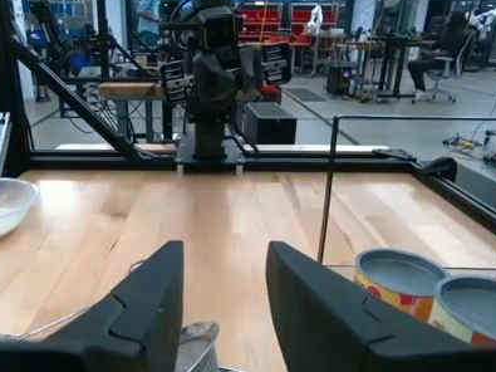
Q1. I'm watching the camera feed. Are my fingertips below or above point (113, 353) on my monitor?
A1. Above

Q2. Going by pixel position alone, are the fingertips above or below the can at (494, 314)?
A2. Above

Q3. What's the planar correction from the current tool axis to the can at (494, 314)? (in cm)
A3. Right 15.8 cm, down 8.5 cm

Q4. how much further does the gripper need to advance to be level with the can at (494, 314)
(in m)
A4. 0.091 m

